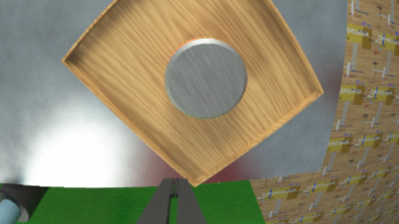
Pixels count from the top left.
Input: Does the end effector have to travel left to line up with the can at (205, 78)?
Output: no
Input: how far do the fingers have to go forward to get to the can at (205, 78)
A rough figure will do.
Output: 9 centimeters
